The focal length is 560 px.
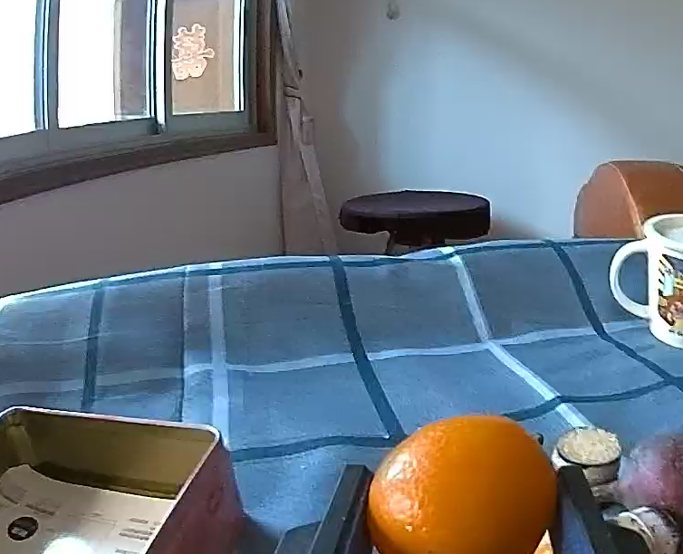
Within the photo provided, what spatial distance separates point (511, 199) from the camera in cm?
253.3

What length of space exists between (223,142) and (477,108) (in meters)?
1.174

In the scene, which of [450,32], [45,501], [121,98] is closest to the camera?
[45,501]

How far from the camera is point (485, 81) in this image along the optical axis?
7.970 ft

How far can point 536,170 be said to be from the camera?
2.454m

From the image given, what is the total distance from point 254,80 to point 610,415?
92.41 inches

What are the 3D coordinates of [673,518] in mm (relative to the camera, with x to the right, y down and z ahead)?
(134, 99, 183)

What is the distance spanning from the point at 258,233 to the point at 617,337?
83.25 inches

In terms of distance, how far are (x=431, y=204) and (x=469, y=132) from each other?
50.3cm

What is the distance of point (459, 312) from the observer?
1.478 ft

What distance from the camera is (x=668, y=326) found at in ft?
1.338

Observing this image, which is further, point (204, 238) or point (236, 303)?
point (204, 238)

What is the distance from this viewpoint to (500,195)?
8.371 feet

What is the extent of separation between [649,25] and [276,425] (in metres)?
2.543

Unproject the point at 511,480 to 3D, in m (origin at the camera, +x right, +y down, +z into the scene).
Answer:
(0.031, 0.038, 0.097)

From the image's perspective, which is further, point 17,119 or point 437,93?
point 437,93

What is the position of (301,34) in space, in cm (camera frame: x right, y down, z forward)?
(-22.7, -112.1, 242.4)

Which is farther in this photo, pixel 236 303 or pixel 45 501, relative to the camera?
pixel 236 303

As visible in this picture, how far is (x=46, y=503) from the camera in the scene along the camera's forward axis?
0.263 metres

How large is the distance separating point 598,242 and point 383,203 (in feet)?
6.011

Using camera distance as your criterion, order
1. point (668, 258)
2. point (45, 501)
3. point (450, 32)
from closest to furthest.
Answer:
1. point (45, 501)
2. point (668, 258)
3. point (450, 32)

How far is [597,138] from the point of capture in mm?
2301

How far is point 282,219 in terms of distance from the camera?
2.625 meters
